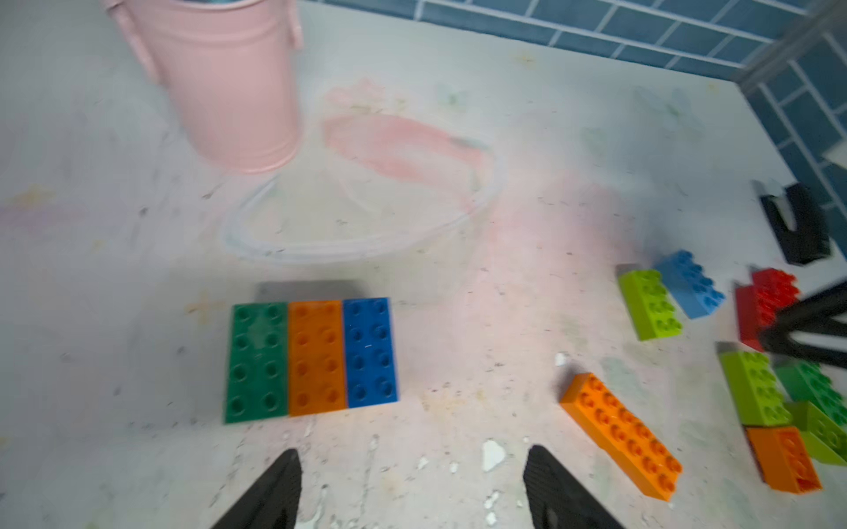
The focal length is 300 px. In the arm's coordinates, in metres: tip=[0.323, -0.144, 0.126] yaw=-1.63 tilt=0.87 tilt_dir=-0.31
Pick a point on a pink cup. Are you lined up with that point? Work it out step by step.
Pink cup: at (219, 91)
Where the gripper would land if it went straight down: (363, 426)
Offset right in the image ≈ -0.113 m
Offset up in the image ≈ 0.193 m
Image right, in the arm's axes = (cos(yaw), sin(yaw)) = (cos(-1.63), sin(-1.63)) = (-0.059, -0.998)
Image up, in the arm's axes = (-sin(yaw), cos(yaw)) = (0.998, -0.059)
Move = offset right × image right + offset up × image up = -0.113 × (-0.059, -0.998) + 0.193 × (0.998, -0.059) = (0.199, 0.101) m
Target = tip + move = (0.323, -0.144) + (0.199, 0.101) = (0.522, -0.043) m
Length of the move = √(0.199² + 0.101²) = 0.223 m
Lined up (within 0.02 m)? 0.223 ≥ 0.02, so no
